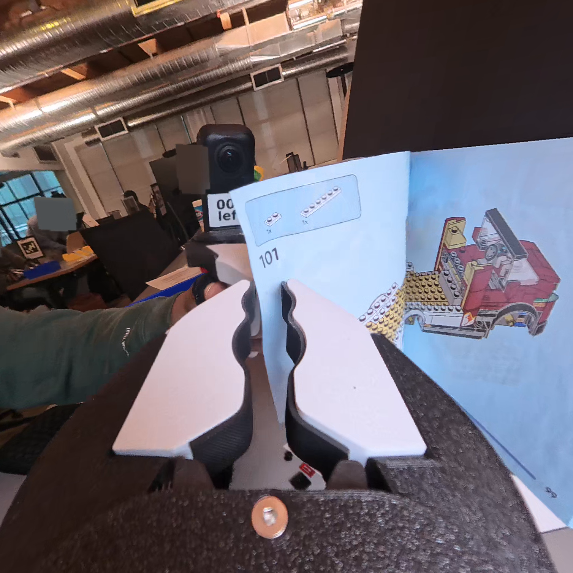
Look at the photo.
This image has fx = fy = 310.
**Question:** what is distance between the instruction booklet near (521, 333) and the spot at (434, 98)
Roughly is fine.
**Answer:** 15 cm

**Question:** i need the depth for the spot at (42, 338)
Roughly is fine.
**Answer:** 37 cm

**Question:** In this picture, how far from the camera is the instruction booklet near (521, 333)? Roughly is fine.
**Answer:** 13 cm

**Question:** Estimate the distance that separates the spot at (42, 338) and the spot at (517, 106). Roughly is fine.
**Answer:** 49 cm

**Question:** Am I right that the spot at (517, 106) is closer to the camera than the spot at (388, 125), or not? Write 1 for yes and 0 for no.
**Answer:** 1

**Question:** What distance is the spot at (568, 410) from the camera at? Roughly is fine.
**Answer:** 11 cm

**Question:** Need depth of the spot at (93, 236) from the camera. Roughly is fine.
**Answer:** 125 cm

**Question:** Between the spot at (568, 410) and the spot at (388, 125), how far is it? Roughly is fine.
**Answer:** 22 cm

